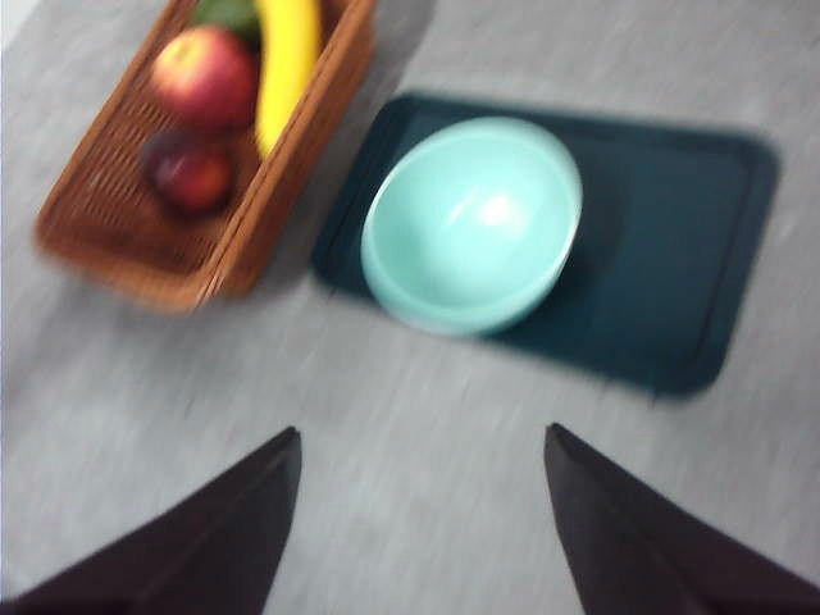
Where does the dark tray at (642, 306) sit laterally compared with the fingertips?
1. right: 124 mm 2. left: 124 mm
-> 1.
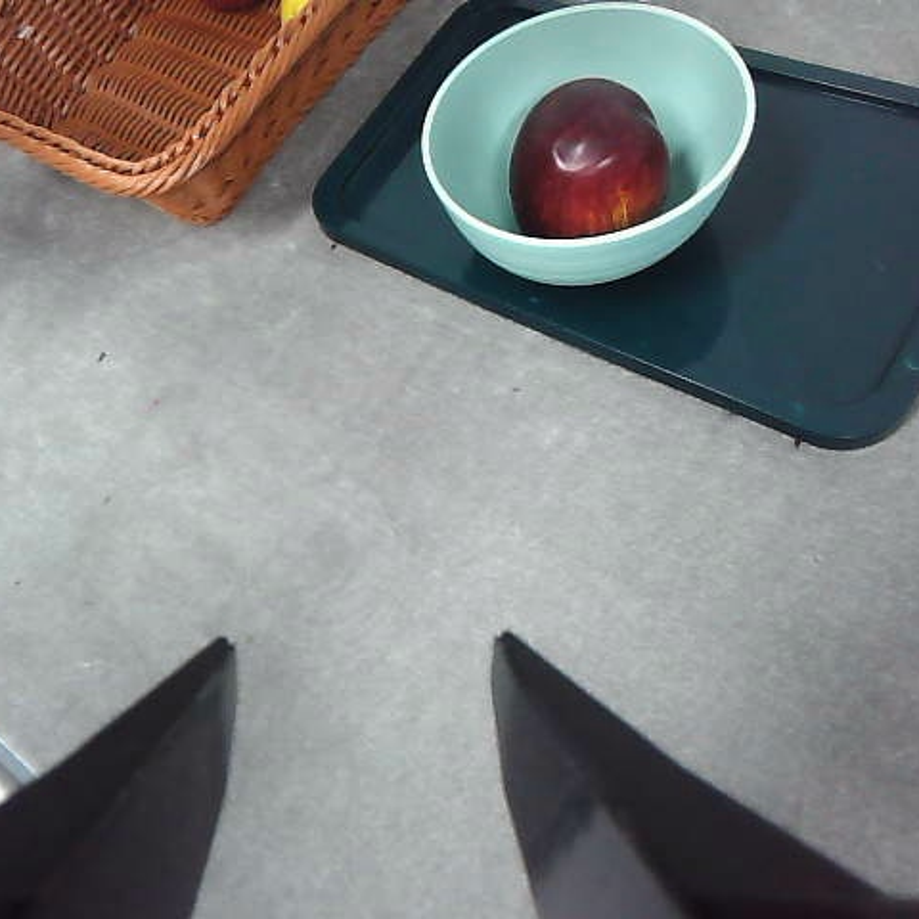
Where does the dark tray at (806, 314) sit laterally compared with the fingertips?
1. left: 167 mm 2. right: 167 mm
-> 2.
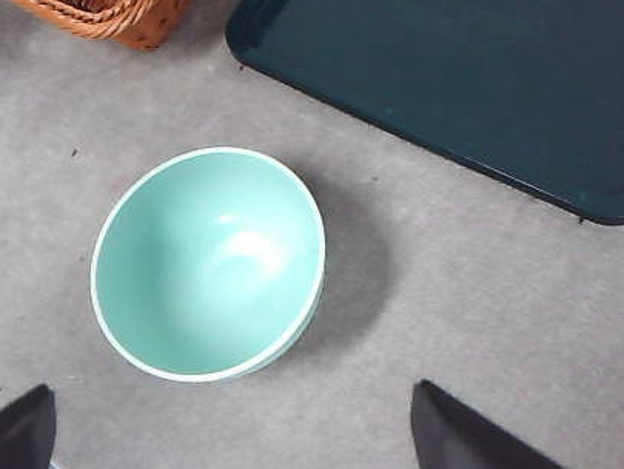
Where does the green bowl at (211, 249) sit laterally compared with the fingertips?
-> Left: 12 mm.
